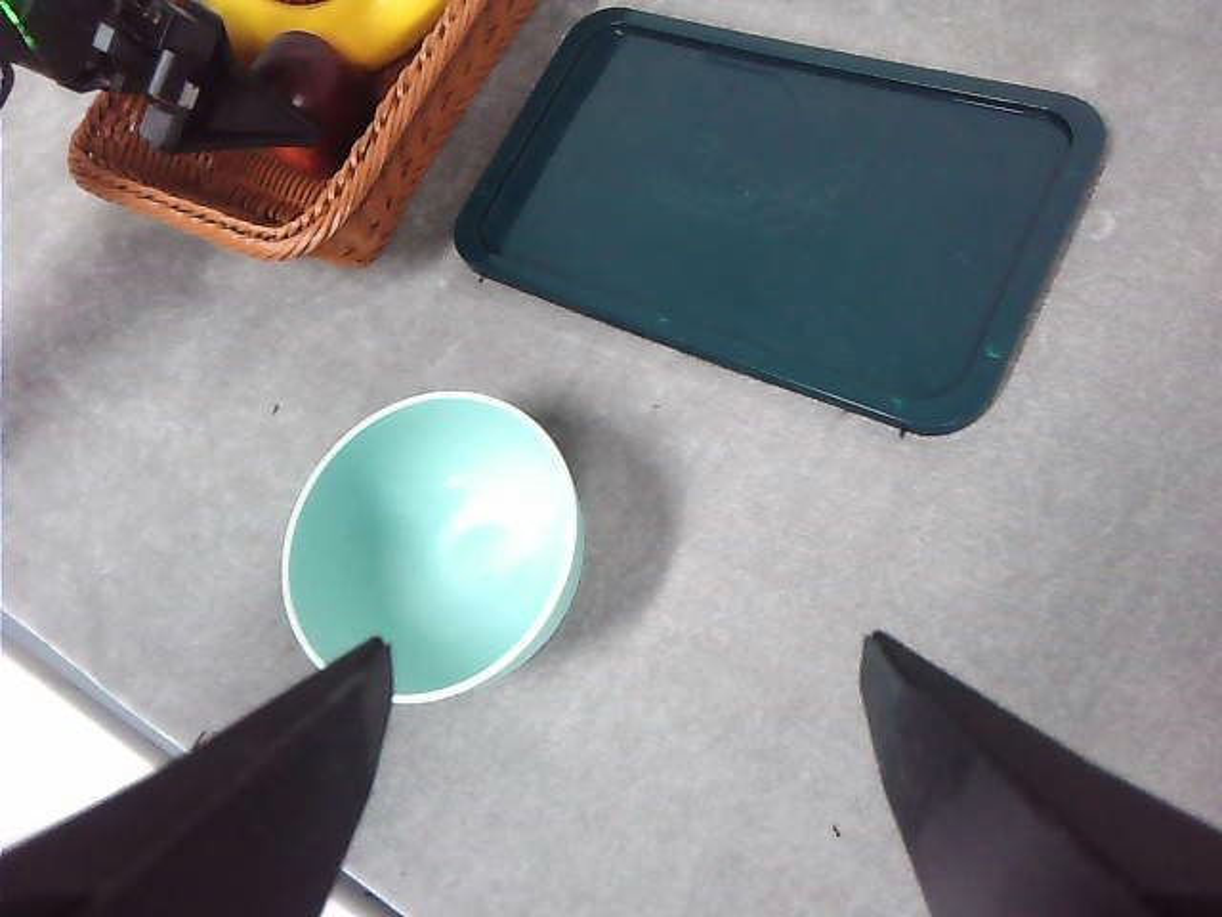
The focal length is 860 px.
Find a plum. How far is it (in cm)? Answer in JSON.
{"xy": [316, 79], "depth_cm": 42.9}
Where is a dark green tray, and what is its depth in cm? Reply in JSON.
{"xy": [783, 213], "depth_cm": 38.8}
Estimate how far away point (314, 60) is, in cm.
42.8
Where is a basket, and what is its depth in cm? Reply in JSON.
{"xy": [365, 182], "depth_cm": 38.9}
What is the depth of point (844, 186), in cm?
38.4
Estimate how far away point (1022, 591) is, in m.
0.311
